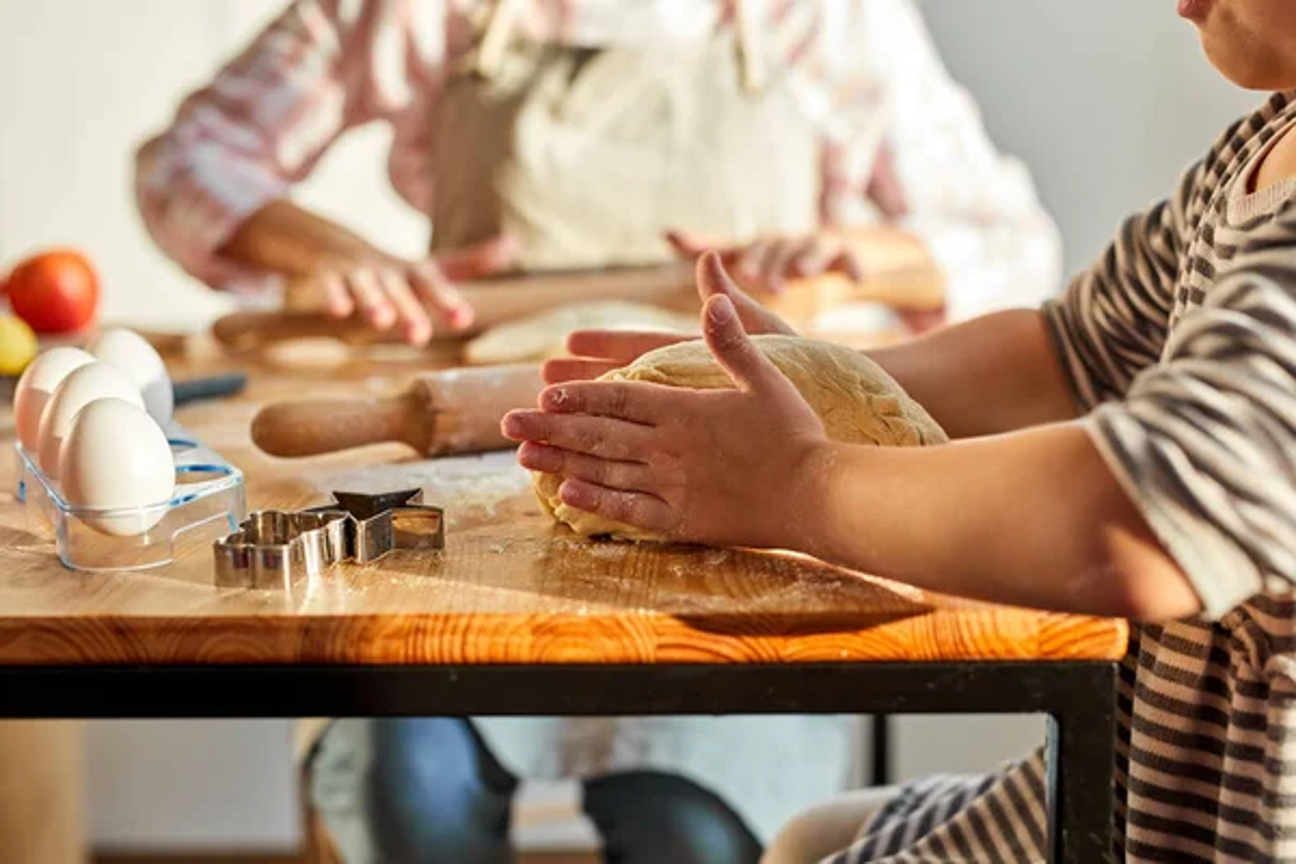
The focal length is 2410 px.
Measured point to point, the white egg at 117,465 and the raw dough at 808,372 are twelve inches apart.
Measured point to point, the spot at pixel 627,538 and the spot at pixel 1193,392 are eleven inches apart.
Measured point to point, the spot at pixel 106,662 and the spot at pixel 1053,454 are fifteen inches apart.
Of the two, the raw dough at 808,372 and the spot at pixel 1053,454, the one nearest the camera is the spot at pixel 1053,454.
From the look of it, the spot at pixel 627,538 is forty-one inches from the camera.
Measured from the camera, the white egg at 117,465 is thirty-nine inches away.
The range from the camera to the spot at pixel 106,662 is thirty-six inches.
The depth of the spot at pixel 1193,392 is thirty-four inches.
